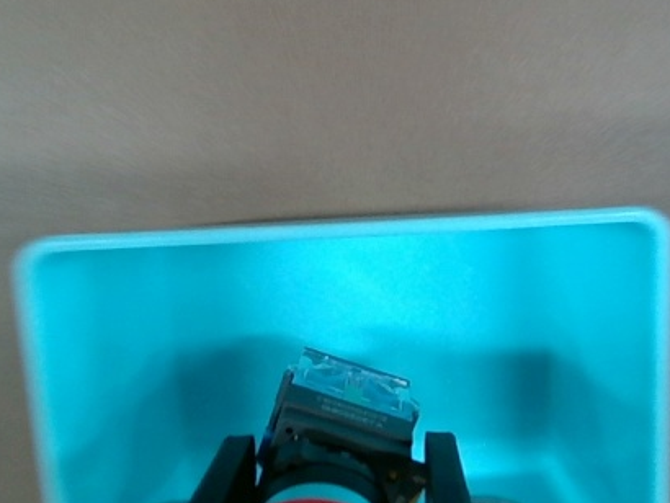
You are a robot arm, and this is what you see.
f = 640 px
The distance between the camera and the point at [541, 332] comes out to 0.208 meters.
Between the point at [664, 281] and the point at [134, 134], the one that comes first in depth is the point at [664, 281].
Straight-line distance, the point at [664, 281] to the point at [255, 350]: 0.129 meters.
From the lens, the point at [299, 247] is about 0.209 meters away.
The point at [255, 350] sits 0.216 meters from the camera.
